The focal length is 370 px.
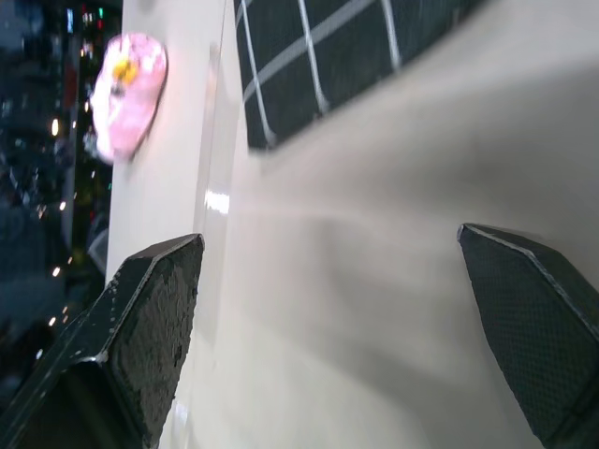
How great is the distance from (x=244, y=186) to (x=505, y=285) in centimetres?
14.6

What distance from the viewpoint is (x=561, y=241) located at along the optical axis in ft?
0.259

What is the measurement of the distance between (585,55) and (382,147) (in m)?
0.055

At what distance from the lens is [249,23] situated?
0.164m

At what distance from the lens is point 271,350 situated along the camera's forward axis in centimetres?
17.2

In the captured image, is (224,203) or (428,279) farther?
(224,203)

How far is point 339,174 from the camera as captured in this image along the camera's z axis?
0.447 feet

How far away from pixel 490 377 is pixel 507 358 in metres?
0.013

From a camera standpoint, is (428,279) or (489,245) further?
(428,279)

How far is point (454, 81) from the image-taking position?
0.098 meters

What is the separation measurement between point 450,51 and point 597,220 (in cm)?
5.5

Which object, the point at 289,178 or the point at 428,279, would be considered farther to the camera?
the point at 289,178

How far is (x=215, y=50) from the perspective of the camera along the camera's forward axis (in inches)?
9.45

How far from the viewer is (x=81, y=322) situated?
6.0cm

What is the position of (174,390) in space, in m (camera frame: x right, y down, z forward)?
(-0.027, 0.036, 0.078)

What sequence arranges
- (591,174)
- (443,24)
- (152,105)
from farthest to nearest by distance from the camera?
(152,105) > (443,24) > (591,174)

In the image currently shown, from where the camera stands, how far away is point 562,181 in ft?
0.260

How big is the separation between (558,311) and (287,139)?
0.124 m

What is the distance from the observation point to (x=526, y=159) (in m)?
0.085

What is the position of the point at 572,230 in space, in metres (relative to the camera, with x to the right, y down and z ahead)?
(0.058, 0.002, 0.077)

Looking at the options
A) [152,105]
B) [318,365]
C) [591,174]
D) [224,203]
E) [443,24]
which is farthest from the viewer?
[152,105]

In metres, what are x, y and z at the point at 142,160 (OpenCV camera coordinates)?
(-0.165, -0.066, 0.389)

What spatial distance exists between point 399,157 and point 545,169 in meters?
0.041
